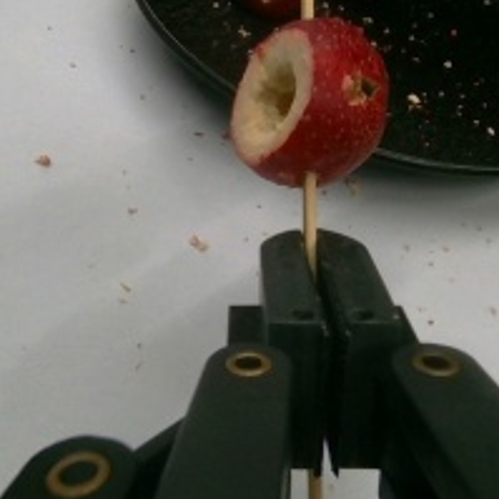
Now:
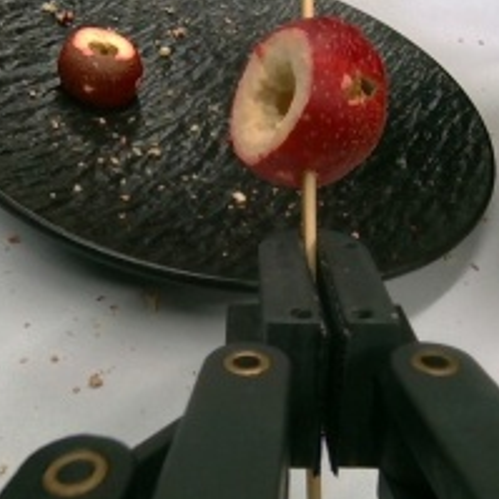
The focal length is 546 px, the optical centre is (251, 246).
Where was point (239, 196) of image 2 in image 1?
[413, 98]
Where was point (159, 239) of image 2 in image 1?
hidden
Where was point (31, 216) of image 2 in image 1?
hidden
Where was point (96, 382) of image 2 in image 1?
hidden
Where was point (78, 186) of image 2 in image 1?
hidden
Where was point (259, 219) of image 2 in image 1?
[436, 117]
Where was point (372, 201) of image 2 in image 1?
out of view
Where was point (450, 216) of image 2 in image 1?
out of view
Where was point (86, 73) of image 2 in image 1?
out of view
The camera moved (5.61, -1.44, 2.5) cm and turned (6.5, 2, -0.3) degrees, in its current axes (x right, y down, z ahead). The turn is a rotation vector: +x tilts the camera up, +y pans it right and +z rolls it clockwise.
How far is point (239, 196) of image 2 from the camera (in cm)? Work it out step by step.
In image 1: (413, 98)
Lens distortion: small
Corrected for the turn = (413, 98) rotated by (-6.5, -2, 0.3) degrees = (390, 165)
Parallax in x = 390 − 239 = 151 px
Pixels from centre = 390 − 251 = 139 px
Depth = (focal length × move right − pixels from centre × move ahead) ÷ parallax = (546 × 5.61 − 139 × 2.5) ÷ 151 = (3063.06 − 347.5) ÷ 151 = 2715.56 ÷ 151 = 18.0 cm
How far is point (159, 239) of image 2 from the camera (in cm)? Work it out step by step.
In image 1: hidden, so can't triangulate
Estimated depth ≈ 14.9 cm
